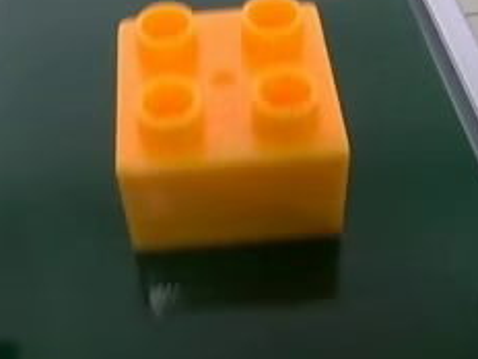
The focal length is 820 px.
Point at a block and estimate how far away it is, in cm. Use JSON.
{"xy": [233, 149], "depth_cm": 10.0}
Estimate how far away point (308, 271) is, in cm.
10.7
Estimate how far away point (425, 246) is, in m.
0.108
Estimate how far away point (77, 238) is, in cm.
11.3
